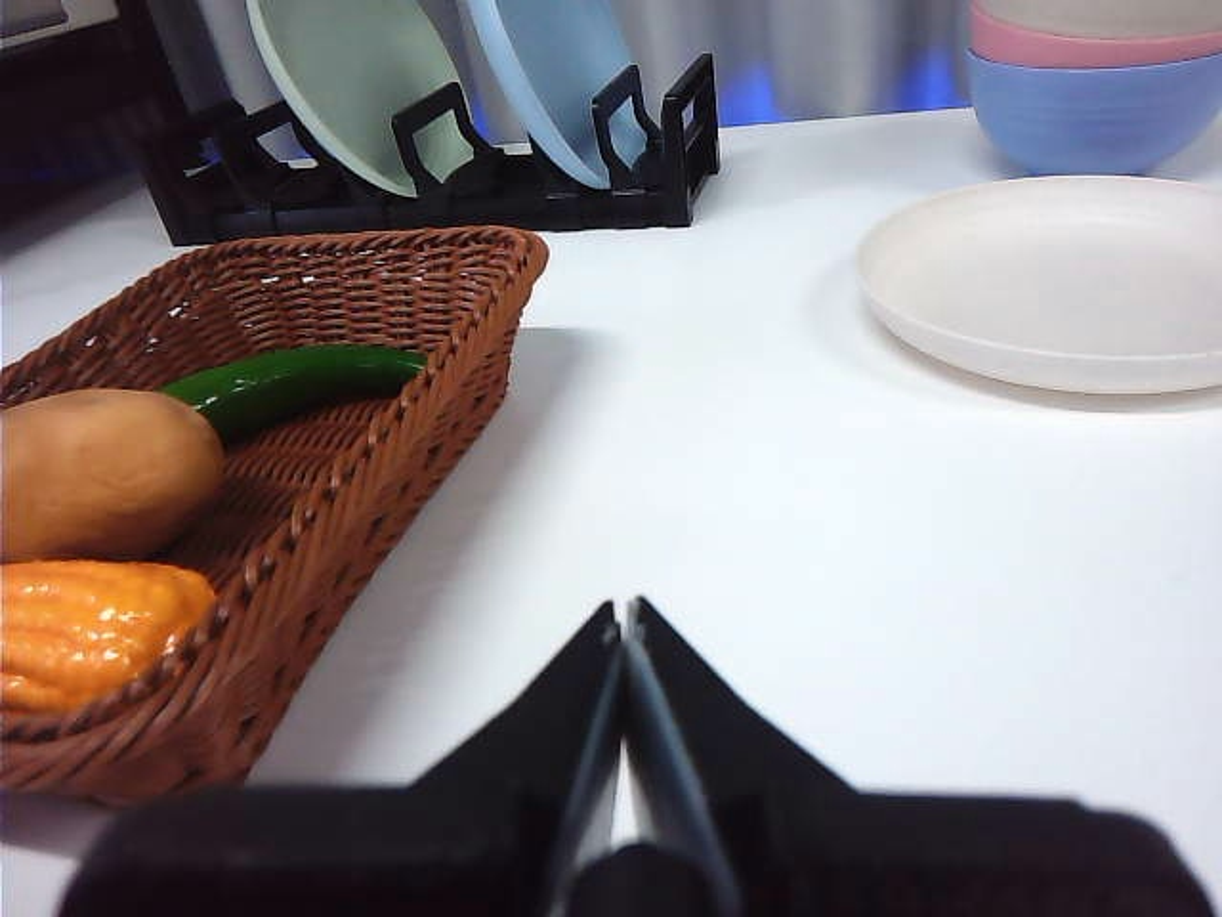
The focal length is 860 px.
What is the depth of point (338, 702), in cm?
26.8
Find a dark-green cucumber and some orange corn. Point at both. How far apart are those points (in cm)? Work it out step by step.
Dark-green cucumber: pixel (289, 383), depth ~ 36.8 cm
Orange corn: pixel (86, 633), depth ~ 22.5 cm
Offset in the image plane ~ 7.7 cm
Depth offset = 36.8 - 22.5 = 14.3 cm
Total distance = sqrt(offset in the image plane**2 + depth offset**2) = sqrt(7.7**2 + 14.3**2) = 16.2 cm
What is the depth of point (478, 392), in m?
0.361
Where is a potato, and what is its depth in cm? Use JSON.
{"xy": [96, 469], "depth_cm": 27.0}
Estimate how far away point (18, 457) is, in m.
0.266
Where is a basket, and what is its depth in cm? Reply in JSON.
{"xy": [411, 335], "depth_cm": 42.4}
